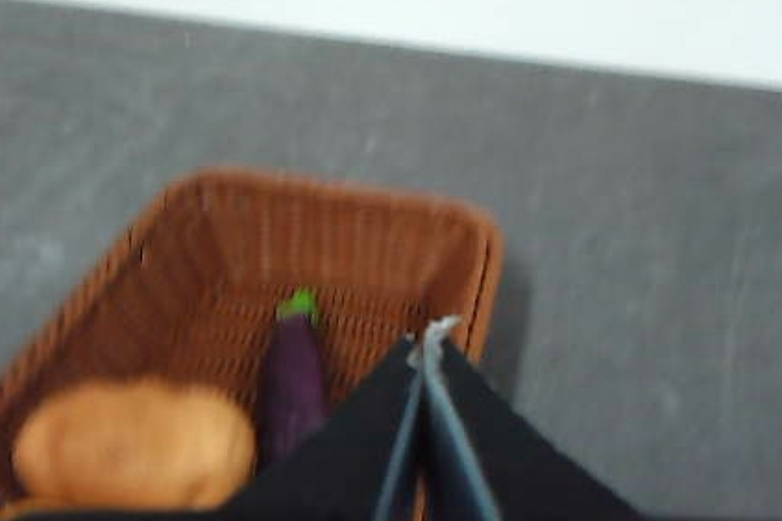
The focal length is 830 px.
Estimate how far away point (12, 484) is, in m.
0.33
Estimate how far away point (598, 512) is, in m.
0.08
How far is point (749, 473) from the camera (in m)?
0.41
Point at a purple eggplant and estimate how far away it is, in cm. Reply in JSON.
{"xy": [294, 407], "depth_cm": 35.8}
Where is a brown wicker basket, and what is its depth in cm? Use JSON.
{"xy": [174, 305], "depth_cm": 44.3}
